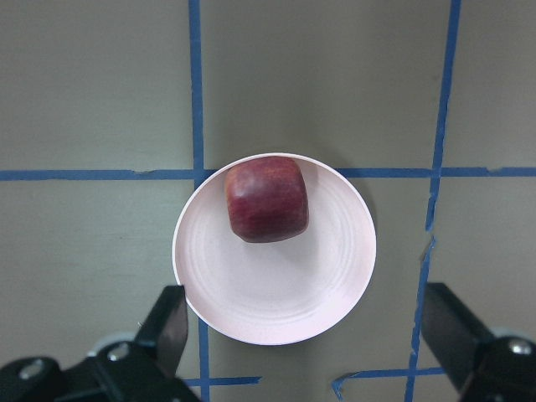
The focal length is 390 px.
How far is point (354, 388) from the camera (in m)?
0.46
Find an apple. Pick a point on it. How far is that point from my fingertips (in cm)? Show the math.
Where the fingertips would meet: pixel (303, 294), depth: about 15.9 cm
Apple: pixel (265, 188), depth: about 31.5 cm
Forward = object depth - fingertip depth = 31.5 - 15.9 = 15.6 cm
Right of the fingertips: about -1.9 cm
Down from the fingertips: about -4.8 cm
Total distance = sqrt(forward^2 + right^2 + down^2) = sqrt(15.6^2 + (-1.9)^2 + (-4.8)^2) = 16.4 cm
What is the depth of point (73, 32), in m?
0.34
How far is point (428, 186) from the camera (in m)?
0.41
